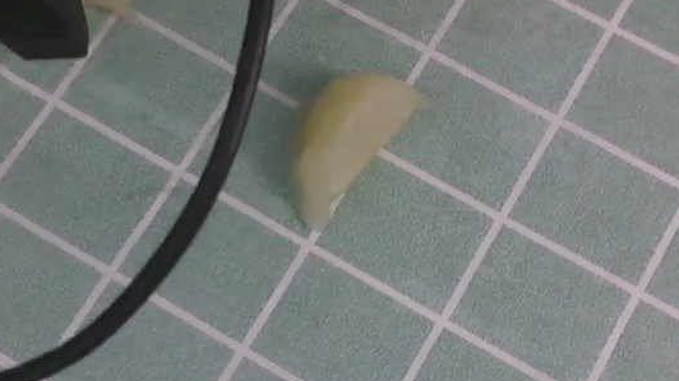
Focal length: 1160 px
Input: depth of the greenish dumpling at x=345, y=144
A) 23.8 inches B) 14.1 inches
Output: B
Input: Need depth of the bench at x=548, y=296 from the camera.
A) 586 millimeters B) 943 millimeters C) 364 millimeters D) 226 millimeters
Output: C
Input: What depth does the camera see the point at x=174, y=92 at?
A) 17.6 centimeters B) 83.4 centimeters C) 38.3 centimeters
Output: C
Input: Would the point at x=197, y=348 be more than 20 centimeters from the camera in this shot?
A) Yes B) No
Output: A
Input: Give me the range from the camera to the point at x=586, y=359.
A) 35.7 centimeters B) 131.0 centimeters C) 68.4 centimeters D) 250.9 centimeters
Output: A
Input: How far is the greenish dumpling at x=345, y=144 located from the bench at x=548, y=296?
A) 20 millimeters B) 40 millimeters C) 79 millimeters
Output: C
